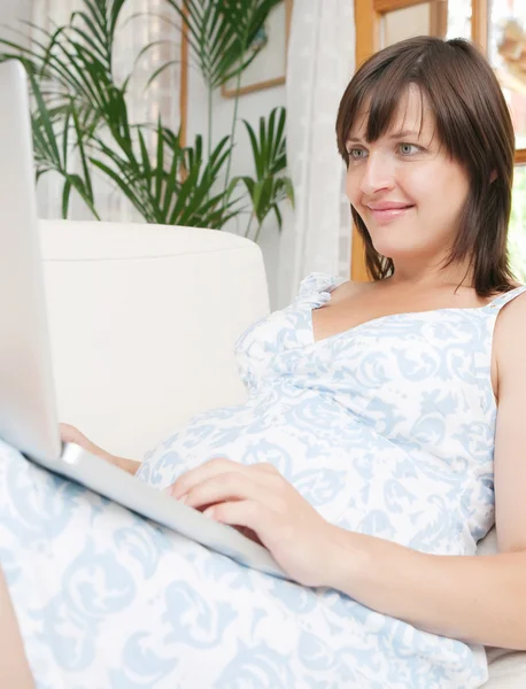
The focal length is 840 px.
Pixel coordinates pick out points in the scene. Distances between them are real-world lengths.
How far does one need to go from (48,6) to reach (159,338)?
351cm

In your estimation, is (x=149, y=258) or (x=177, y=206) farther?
(x=177, y=206)

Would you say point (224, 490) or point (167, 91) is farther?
point (167, 91)

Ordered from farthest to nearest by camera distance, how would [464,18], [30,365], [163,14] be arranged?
[163,14]
[464,18]
[30,365]

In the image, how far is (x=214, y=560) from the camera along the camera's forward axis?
686 mm

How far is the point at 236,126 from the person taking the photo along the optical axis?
3811 mm

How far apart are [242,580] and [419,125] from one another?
2.26ft

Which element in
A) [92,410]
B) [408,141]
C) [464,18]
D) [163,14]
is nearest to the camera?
[408,141]

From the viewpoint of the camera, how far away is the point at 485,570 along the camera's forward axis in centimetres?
79

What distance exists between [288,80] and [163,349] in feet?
6.88

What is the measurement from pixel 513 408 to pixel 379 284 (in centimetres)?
45

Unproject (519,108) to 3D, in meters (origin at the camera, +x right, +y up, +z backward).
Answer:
(0.80, 0.74, -2.63)

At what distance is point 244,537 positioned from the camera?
27.5 inches

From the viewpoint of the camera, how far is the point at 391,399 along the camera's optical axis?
103cm

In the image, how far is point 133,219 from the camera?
163 inches

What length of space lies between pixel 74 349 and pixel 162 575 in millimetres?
736

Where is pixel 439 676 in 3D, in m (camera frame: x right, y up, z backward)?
(0.17, -0.33, -0.82)

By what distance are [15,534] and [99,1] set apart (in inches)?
122

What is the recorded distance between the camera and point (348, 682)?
0.73 m

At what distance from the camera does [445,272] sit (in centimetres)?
122

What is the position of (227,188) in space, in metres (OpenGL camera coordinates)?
(-0.14, 0.63, -3.40)

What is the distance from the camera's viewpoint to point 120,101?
10.4 ft

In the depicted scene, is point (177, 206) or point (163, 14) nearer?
point (177, 206)
